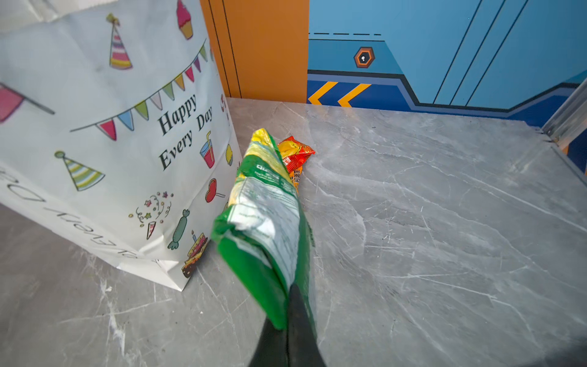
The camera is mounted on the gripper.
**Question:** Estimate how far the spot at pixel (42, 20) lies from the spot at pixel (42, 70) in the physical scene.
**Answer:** 2.2 cm

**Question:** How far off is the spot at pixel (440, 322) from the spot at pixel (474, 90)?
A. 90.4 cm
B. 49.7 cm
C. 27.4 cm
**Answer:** B

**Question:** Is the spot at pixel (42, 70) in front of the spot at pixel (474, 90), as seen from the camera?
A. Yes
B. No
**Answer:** A

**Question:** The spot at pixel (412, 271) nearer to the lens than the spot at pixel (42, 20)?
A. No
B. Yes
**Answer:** A

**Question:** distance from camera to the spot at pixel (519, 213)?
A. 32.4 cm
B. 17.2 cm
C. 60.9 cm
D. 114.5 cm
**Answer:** A

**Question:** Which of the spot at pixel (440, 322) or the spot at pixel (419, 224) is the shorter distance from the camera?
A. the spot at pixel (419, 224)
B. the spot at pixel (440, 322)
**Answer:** B

